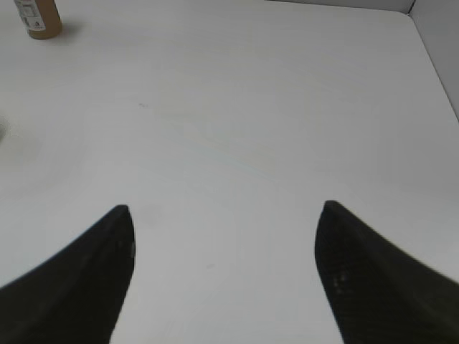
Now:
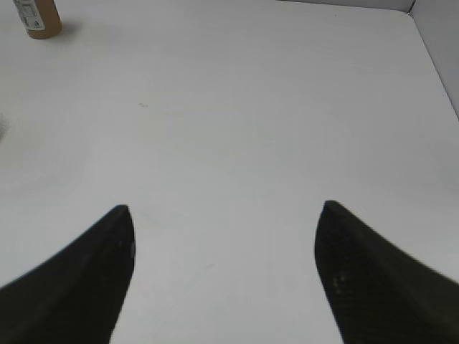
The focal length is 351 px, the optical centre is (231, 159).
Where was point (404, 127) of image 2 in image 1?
[404, 127]
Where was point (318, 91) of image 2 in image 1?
[318, 91]
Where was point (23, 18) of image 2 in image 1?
[24, 18]
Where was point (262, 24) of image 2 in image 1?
[262, 25]
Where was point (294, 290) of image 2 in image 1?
[294, 290]
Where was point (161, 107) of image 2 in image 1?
[162, 108]
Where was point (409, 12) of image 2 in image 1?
[409, 13]
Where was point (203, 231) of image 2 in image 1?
[203, 231]
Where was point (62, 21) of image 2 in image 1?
[62, 21]
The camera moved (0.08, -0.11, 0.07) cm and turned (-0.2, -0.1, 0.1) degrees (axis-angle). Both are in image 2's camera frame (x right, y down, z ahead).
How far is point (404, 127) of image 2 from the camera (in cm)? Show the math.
Same point in image 1: (404, 127)
Lens distortion: small
With the camera's turn undone = (404, 127) rotated by (0.2, 0.1, -0.1) degrees = (405, 125)
Parallax in y = 125 - 127 = -2 px, too small to triangulate
Depth ~ 44.2 cm
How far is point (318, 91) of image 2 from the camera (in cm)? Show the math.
Same point in image 1: (318, 91)
Lens distortion: small
With the camera's turn undone = (318, 91) rotated by (0.2, 0.1, -0.1) degrees = (319, 90)
Parallax in x = 319 - 318 = 1 px, too small to triangulate
Depth ~ 47.6 cm
